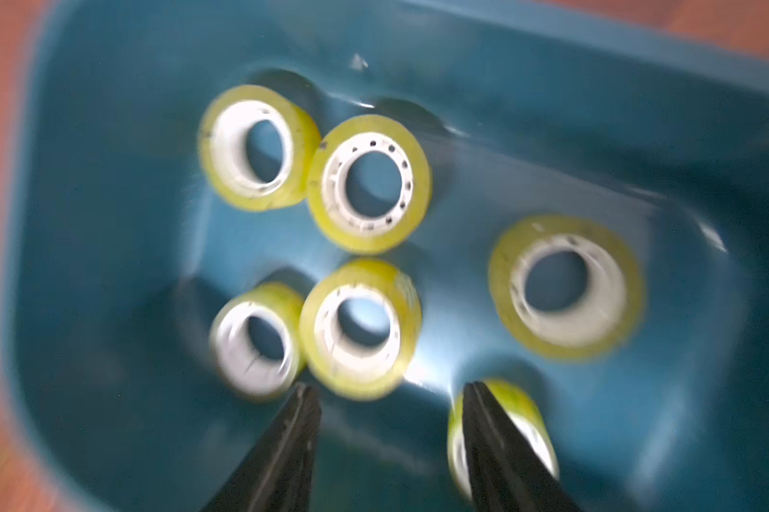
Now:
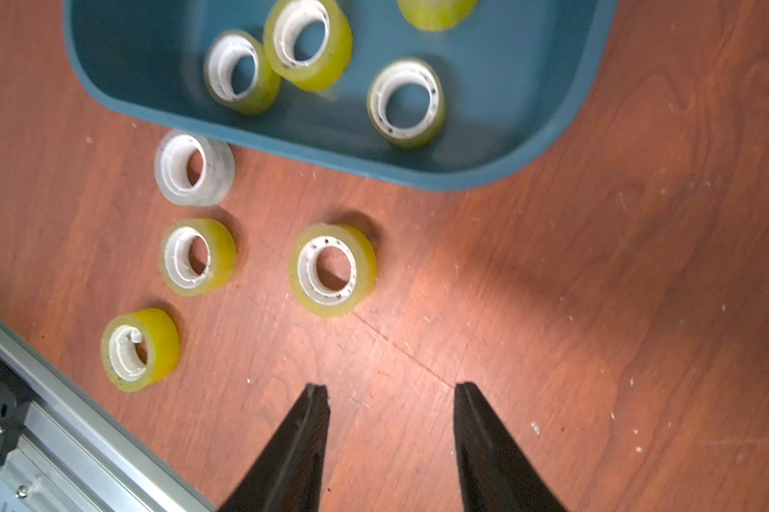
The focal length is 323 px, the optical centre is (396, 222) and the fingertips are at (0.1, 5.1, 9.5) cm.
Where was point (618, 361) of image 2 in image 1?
out of view
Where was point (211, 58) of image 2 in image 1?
[220, 323]
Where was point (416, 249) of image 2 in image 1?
out of view
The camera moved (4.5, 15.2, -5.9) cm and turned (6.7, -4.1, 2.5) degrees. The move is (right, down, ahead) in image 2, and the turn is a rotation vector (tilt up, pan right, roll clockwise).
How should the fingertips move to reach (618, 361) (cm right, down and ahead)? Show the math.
In image 1: out of view, so can't triangulate
Depth ≈ 15.8 cm
Right of the camera ≈ 10.9 cm
Down from the camera ≈ 6.3 cm
Offset = (right, down, depth) − fingertips = (10.9, 6.3, 15.8) − (0.1, 5.1, 9.5) = (10.8, 1.2, 6.3) cm
Between the fingers? no
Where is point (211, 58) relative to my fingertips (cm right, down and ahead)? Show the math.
In image 1: (220, 323)
Lens distortion: small
Without the rotation = (220, 323) rotated by (-6.7, 4.1, -2.5) degrees = (247, 369)
Disparity in y = 369 − 58 = 311 px
Pixels from centre = 369 − 222 = 147 px
Depth = (focal length × move down − pixels from centre × move ahead) ÷ disparity = (323 × 15.2 − 147 × (-5.9)) ÷ 311 = (4909.6 − (-867.3)) ÷ 311 = 5776.9 ÷ 311 = 18.6 cm
Right of the camera ≈ -10.7 cm
Down from the camera ≈ -8.8 cm
Offset = (right, down, depth) − fingertips = (-10.7, -8.8, 18.6) − (0.1, 5.1, 9.5) = (-10.8, -13.9, 9.1) cm
Between the fingers? no
